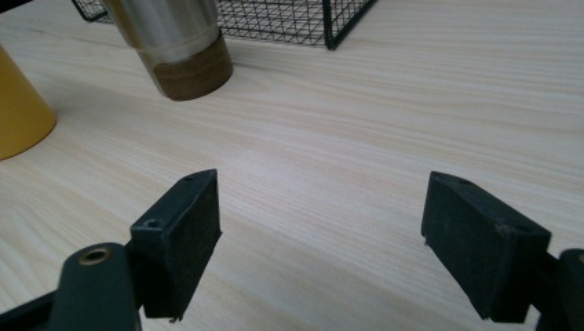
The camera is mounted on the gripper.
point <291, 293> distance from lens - 0.123 m
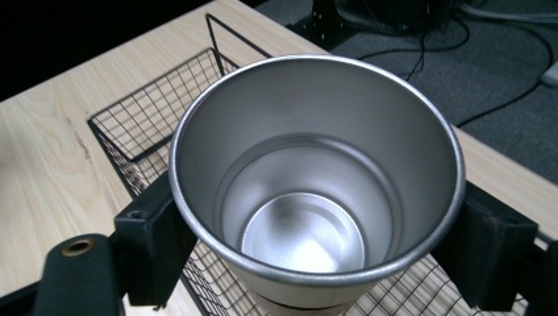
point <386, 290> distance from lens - 0.231 m
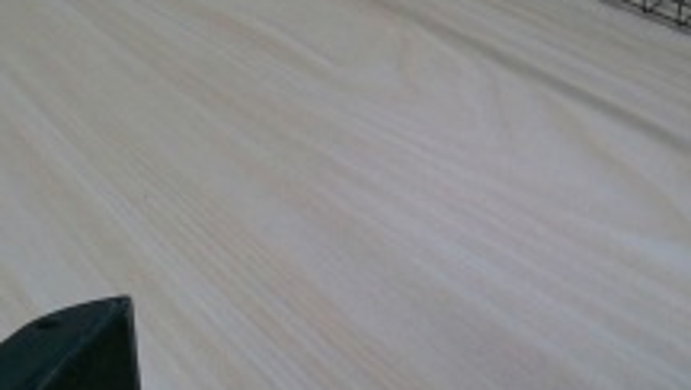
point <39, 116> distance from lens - 0.262 m
